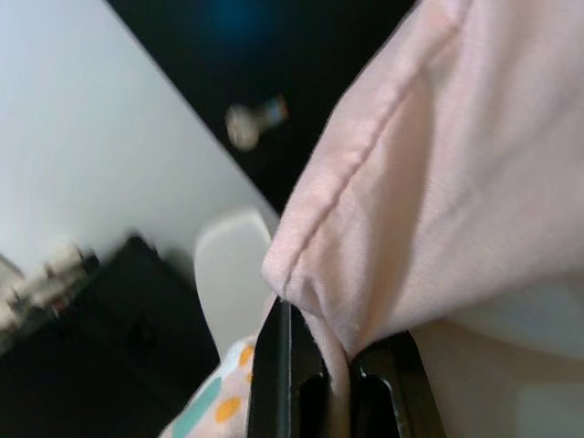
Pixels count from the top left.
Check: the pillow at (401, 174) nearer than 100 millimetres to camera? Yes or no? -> Yes.
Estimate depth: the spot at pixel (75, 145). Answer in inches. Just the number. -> 33.2
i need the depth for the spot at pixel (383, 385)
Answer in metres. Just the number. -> 0.064
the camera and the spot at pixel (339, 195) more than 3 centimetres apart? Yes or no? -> Yes.
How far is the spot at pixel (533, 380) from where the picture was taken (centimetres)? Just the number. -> 9.2
